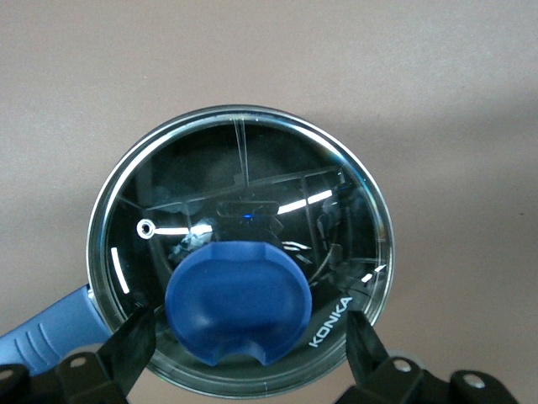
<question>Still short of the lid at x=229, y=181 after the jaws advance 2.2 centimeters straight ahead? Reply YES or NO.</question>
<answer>YES</answer>
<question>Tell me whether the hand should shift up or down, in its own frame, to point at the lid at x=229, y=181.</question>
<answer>up</answer>
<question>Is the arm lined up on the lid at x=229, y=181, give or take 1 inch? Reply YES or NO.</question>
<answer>NO</answer>
